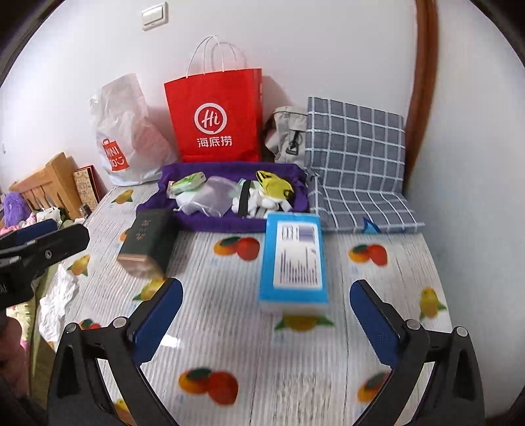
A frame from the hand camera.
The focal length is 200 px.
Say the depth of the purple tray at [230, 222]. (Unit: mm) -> Close to 366 millimetres.
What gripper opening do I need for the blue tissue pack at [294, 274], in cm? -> My estimate is 8.6 centimetres.
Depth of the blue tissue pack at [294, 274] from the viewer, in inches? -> Approximately 10.3 inches.
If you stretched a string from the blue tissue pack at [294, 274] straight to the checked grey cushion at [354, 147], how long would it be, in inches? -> My estimate is 13.1 inches.
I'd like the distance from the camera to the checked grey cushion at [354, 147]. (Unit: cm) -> About 41.4 centimetres.
